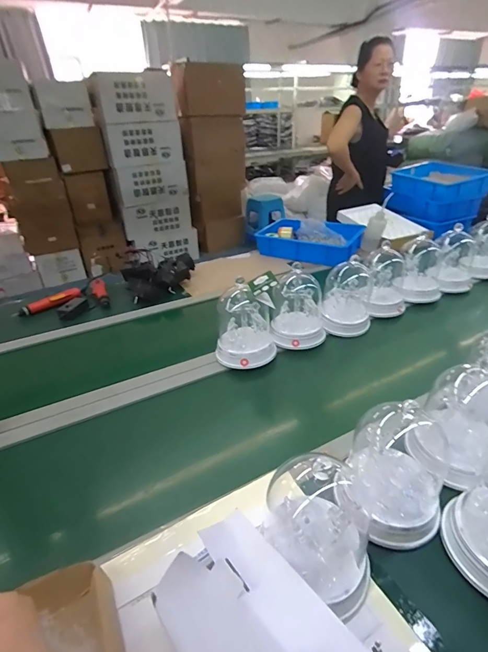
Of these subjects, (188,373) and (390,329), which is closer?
(188,373)

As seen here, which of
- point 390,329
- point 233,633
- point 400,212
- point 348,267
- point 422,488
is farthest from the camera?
point 400,212

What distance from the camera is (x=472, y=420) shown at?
1.974 ft

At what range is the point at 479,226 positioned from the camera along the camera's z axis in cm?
125.1

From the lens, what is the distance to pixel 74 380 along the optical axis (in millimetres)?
1147

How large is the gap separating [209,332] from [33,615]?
39.03 inches

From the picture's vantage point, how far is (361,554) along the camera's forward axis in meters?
0.452

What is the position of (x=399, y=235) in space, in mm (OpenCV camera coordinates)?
(707, -409, 1603)

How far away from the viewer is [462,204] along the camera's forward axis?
1582 millimetres

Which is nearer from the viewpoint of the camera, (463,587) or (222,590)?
(222,590)

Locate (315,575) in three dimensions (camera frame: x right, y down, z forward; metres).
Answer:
(0.089, 0.309, 0.438)

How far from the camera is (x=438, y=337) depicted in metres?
1.084

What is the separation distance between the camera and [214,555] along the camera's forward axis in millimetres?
393

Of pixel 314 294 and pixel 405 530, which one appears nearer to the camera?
pixel 405 530

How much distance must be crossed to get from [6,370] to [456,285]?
1401 millimetres

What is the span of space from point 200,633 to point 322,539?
0.585 feet

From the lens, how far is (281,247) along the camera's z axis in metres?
1.501

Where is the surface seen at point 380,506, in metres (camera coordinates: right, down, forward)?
(0.200, 0.263, 0.517)

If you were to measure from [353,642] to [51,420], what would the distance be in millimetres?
658

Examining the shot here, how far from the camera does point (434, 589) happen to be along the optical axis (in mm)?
465

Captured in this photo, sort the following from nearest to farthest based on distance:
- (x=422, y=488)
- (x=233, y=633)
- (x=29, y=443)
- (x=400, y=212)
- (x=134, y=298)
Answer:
(x=233, y=633) < (x=422, y=488) < (x=29, y=443) < (x=134, y=298) < (x=400, y=212)

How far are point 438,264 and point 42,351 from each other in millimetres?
1293

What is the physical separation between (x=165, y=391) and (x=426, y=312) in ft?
2.736
